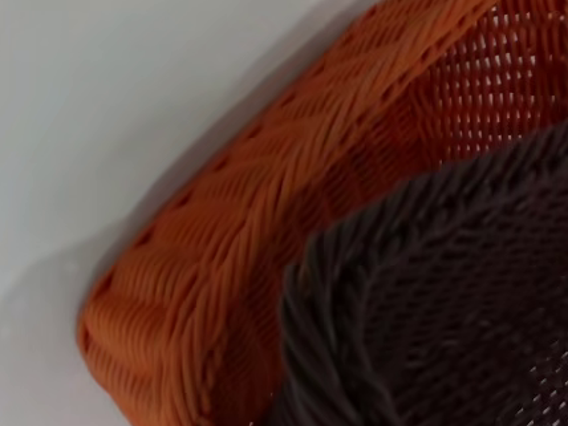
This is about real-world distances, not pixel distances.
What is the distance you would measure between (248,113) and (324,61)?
0.147 feet

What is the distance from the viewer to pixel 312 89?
334 millimetres

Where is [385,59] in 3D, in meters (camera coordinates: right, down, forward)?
(0.038, -0.057, 0.304)

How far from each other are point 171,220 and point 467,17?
0.140 meters

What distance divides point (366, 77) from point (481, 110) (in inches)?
5.96

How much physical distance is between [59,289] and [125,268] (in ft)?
0.085

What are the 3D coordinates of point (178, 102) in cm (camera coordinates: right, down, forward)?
(-4.3, -4.4, 32.5)

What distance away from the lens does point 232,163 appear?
12.51 inches

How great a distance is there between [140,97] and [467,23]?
131 millimetres

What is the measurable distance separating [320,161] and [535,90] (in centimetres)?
19.6

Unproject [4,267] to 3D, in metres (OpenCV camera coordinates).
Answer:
(-0.097, 0.019, 0.277)

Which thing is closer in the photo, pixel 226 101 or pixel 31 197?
pixel 31 197

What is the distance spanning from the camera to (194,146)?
1.105 feet

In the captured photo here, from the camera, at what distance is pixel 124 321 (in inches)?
10.57

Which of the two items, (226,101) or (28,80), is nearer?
(28,80)

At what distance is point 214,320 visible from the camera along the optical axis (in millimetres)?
241

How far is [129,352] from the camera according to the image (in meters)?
0.260

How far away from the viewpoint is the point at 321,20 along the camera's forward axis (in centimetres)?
38.7

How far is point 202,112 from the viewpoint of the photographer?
337 millimetres

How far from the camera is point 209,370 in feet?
0.779
